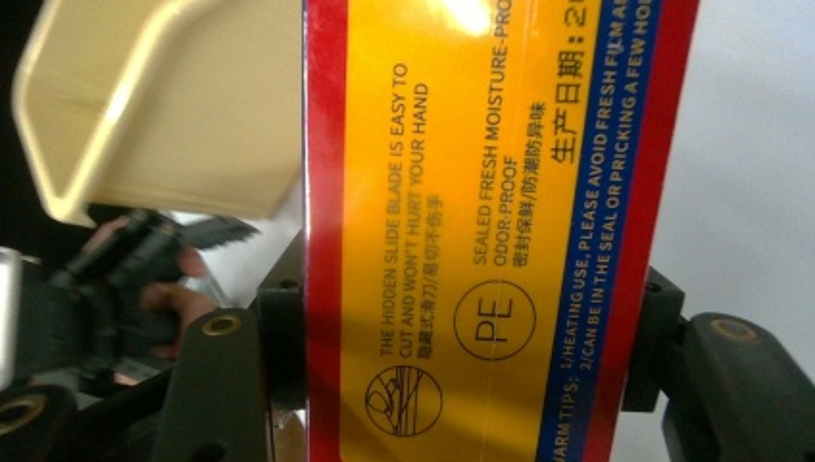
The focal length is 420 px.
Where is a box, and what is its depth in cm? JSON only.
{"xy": [493, 104], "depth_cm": 6.0}
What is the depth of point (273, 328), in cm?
7.4
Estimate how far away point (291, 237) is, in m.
0.361
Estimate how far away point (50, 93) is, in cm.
34.6
